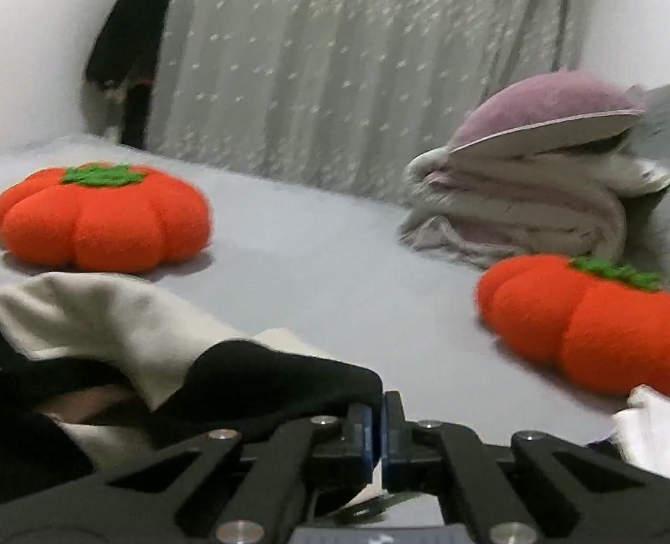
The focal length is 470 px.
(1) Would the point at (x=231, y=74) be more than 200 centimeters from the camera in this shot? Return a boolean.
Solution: True
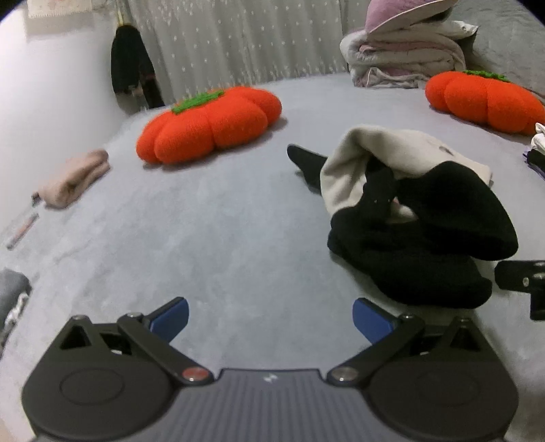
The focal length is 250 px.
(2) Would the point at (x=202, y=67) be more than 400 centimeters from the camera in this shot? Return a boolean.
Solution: False
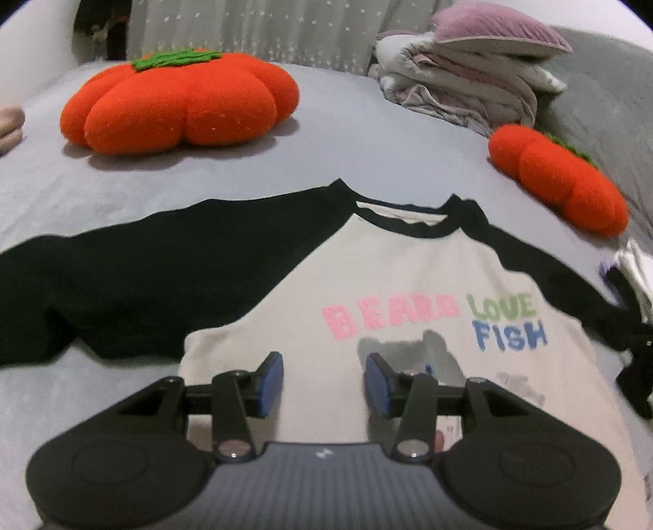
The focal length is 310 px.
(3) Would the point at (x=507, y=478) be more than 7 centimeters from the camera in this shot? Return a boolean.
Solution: False
